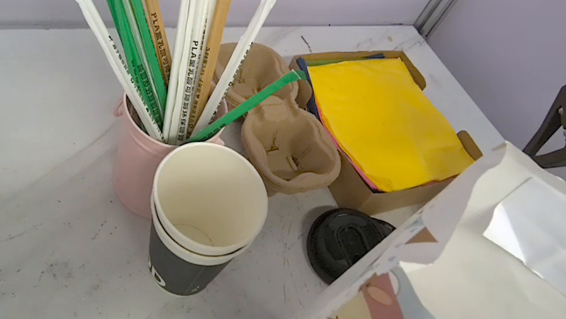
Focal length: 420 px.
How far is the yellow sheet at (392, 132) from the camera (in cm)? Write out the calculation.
True span ~ 19.0 cm
Opposite edges: (339, 62), (430, 181)
Span in the image = sqrt((430 - 339)**2 + (181 - 62)**2) = 150 px
Distance from the camera = focal length * true span / span in the image = 420 * 19.0 / 150 = 53.2 cm
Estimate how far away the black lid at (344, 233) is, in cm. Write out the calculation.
True span ~ 8.1 cm
Opposite edges: (310, 263), (366, 215)
Span in the image = sqrt((366 - 310)**2 + (263 - 215)**2) = 74 px
Distance from the camera = focal length * true span / span in the image = 420 * 8.1 / 74 = 46.0 cm
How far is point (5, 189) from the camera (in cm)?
41.0
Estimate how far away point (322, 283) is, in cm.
44.9
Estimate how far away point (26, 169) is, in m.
0.43
